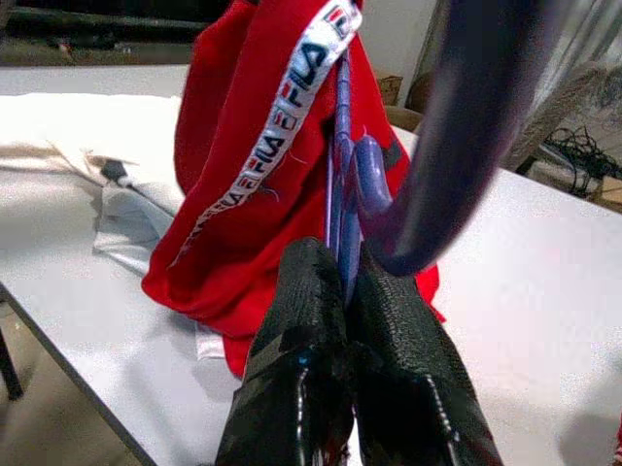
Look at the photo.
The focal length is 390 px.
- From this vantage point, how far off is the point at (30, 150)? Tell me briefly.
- 16.1 inches, roughly.
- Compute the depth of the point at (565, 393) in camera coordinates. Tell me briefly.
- Roughly 11.6 inches from the viewpoint.
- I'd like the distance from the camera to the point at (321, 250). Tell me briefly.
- Depth: 3.2 inches.
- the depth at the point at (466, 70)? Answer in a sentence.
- It's roughly 2.4 inches from the lens.
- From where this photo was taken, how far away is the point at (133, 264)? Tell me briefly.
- Roughly 12.4 inches.
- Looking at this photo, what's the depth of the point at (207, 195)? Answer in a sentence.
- I'd estimate 6.7 inches.
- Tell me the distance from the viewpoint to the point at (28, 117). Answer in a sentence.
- I'd estimate 19.4 inches.
